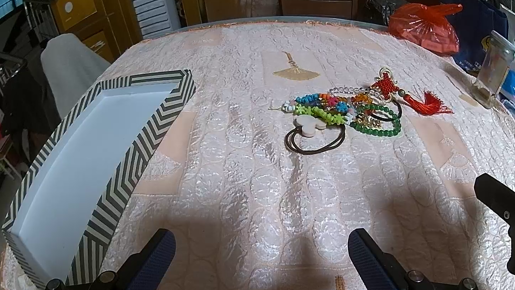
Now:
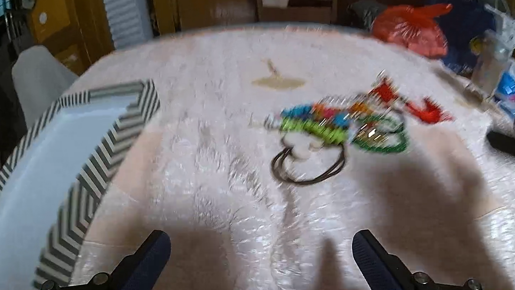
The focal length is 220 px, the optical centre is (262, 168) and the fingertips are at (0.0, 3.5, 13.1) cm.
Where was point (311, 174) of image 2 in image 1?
[315, 147]
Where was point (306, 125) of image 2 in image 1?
[314, 110]
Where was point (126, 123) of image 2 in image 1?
[170, 104]
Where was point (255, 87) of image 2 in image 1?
[276, 77]
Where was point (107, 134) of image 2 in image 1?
[156, 112]
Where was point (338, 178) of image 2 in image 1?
[336, 151]
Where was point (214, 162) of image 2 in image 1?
[241, 136]
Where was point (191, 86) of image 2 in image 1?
[221, 74]
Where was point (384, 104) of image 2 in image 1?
[384, 96]
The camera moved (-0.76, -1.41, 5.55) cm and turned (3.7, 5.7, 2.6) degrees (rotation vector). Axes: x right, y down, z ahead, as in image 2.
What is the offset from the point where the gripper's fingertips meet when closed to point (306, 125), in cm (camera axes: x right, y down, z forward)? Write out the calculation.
In image 1: (314, 110)
Lens distortion: too large to triangulate
Depth by eye ≈ 19.9 cm
Right of the camera ≈ 4.1 cm
Down from the camera ≈ -4.0 cm
Offset = (right, down, depth) - fingertips = (4.1, -4.0, 19.9) - (0.0, 3.5, 13.1) = (4.1, -7.5, 6.8) cm
Is that point where the fingertips would close? no
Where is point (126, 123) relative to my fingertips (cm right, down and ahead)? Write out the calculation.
In image 1: (170, 104)
Lens distortion: too large to triangulate
Depth by eye ≈ 18.2 cm
Right of the camera ≈ -13.3 cm
Down from the camera ≈ -4.4 cm
Offset = (right, down, depth) - fingertips = (-13.3, -4.4, 18.2) - (0.0, 3.5, 13.1) = (-13.3, -7.9, 5.1) cm
Is that point where the fingertips would close? no
